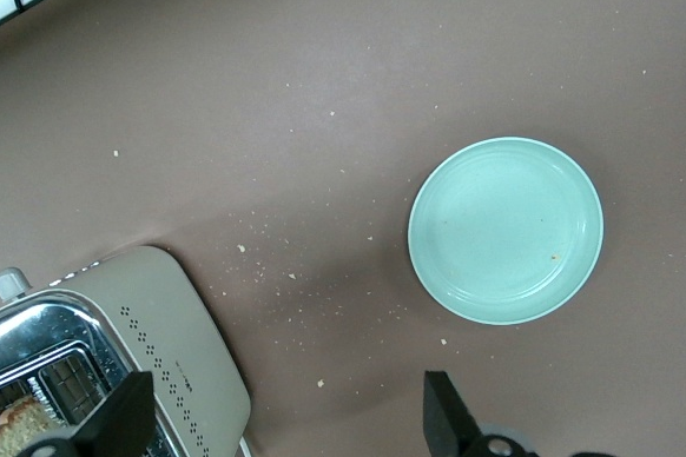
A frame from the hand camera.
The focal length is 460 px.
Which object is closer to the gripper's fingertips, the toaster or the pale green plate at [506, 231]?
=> the toaster
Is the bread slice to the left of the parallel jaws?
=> yep
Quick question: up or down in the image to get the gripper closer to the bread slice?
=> down
